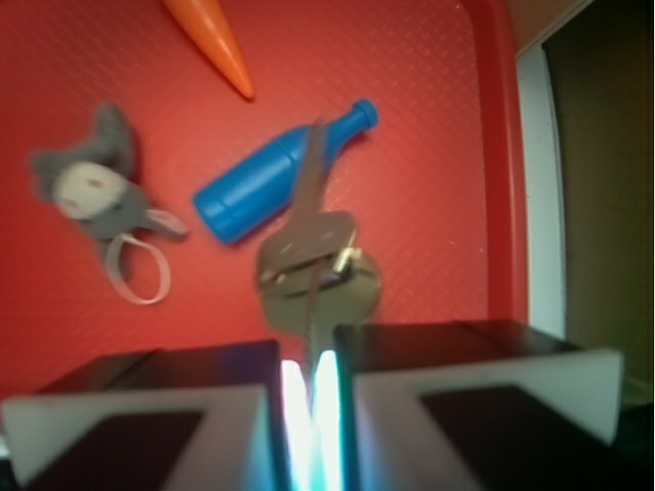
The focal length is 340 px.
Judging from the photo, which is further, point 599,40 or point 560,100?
point 560,100

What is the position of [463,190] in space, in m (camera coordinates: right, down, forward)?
(0.097, -0.038, 0.212)

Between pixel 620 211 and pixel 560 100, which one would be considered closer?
pixel 620 211

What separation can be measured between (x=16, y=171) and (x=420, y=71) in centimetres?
25.9

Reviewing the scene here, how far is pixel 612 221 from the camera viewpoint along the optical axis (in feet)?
0.62

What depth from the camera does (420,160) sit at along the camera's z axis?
0.688 feet

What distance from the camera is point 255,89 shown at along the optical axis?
0.20 m

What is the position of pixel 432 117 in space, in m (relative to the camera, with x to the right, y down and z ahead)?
(0.077, -0.085, 0.211)

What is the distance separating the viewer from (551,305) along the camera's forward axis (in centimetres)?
22.2

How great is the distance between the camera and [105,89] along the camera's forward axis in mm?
194

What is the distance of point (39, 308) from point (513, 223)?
0.945ft

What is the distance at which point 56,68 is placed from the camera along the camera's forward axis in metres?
0.19

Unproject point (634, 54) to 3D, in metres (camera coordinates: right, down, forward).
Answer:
(0.182, -0.110, 0.161)

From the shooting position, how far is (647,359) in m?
0.16

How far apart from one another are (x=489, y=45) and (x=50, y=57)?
0.28m

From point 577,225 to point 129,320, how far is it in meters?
0.29

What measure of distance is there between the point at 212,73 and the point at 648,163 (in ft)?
0.83

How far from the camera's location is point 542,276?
0.22m

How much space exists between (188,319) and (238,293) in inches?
1.32

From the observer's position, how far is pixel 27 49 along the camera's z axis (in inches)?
7.49
